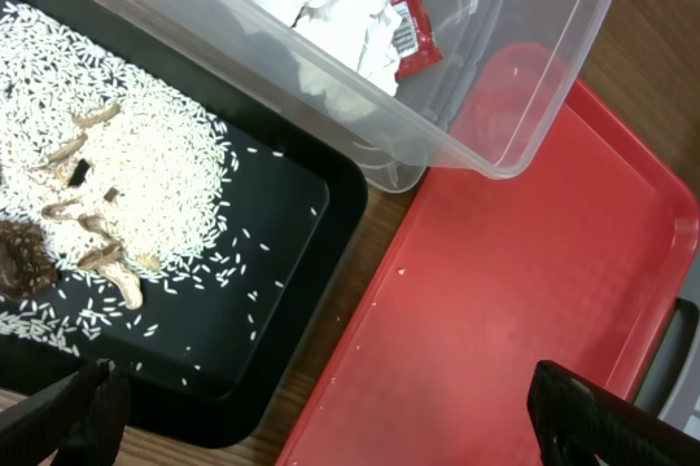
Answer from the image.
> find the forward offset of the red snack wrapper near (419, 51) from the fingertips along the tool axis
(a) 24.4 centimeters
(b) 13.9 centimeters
a
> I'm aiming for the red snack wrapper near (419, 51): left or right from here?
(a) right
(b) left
a
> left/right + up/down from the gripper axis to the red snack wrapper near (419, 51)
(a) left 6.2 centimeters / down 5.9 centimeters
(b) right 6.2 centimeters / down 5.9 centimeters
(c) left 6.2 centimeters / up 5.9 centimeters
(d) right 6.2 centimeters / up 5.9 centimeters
d
